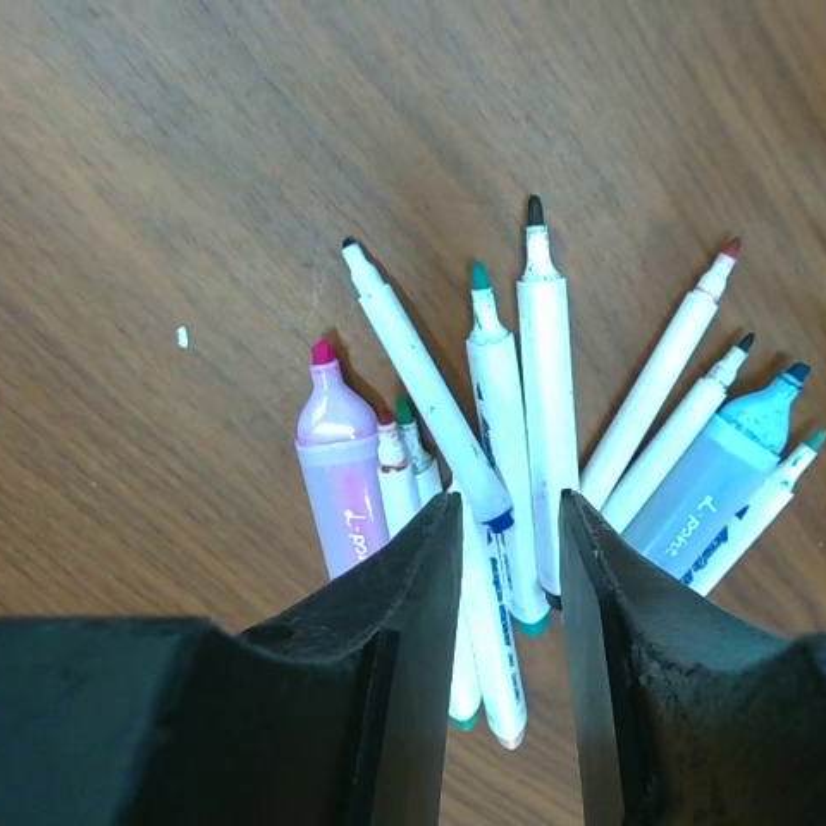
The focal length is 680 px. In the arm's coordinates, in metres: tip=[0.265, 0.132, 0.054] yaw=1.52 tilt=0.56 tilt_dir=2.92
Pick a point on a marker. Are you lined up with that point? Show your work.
Marker: pixel (651, 388)
Where the gripper would land: (495, 449)
Error right in the image ≈ 0.043 m
Error up in the image ≈ 0.015 m
Image right, in the arm's axes = (cos(yaw), sin(yaw)) = (cos(1.52), sin(1.52)) = (0.051, 0.999)
Image up, in the arm's axes = (-sin(yaw), cos(yaw)) = (-0.999, 0.051)
Move = error right × image right + error up × image up = 0.043 × (0.051, 0.999) + 0.015 × (-0.999, 0.051) = (-0.013, 0.044) m
Target = tip + move = (0.265, 0.132) + (-0.013, 0.044) = (0.252, 0.176) m
Distance to move = √((-0.013)² + 0.044²) = 0.046 m
Lined up (within 0.02 m)? 0.046 ≥ 0.02, so no
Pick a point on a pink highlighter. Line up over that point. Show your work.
Pink highlighter: pixel (338, 422)
Where the gripper would land: (495, 449)
Error right in the image ≈ -0.040 m
Error up in the image ≈ 0.010 m
Image right, in the arm's axes = (cos(yaw), sin(yaw)) = (cos(1.52), sin(1.52)) = (0.051, 0.999)
Image up, in the arm's axes = (-sin(yaw), cos(yaw)) = (-0.999, 0.051)
Move = error right × image right + error up × image up = -0.040 × (0.051, 0.999) + 0.010 × (-0.999, 0.051) = (-0.012, -0.039) m
Target = tip + move = (0.265, 0.132) + (-0.012, -0.039) = (0.253, 0.093) m
Distance to move = √((-0.012)² + (-0.039)²) = 0.041 m
Lined up to begin with (within 0.02 m)? 0.041 ≥ 0.02, so no
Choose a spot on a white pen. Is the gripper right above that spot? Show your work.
White pen: pixel (541, 288)
Where the gripper would land: (495, 449)
Error right in the image ≈ 0.012 m
Error up in the image ≈ 0.043 m
Image right, in the arm's axes = (cos(yaw), sin(yaw)) = (cos(1.52), sin(1.52)) = (0.051, 0.999)
Image up, in the arm's axes = (-sin(yaw), cos(yaw)) = (-0.999, 0.051)
Move = error right × image right + error up × image up = 0.012 × (0.051, 0.999) + 0.043 × (-0.999, 0.051) = (-0.042, 0.014) m
Target = tip + move = (0.265, 0.132) + (-0.042, 0.014) = (0.223, 0.146) m
Distance to move = √((-0.042)² + 0.014²) = 0.044 m
Lined up (within 0.02 m)? 0.044 ≥ 0.02, so no
